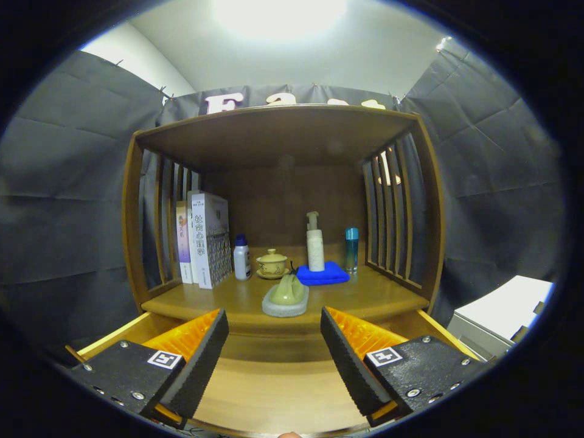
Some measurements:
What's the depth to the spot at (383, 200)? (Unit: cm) 47.5
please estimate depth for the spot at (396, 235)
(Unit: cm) 41.4
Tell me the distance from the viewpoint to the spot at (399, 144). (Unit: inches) 15.0
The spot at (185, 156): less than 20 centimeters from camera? No.
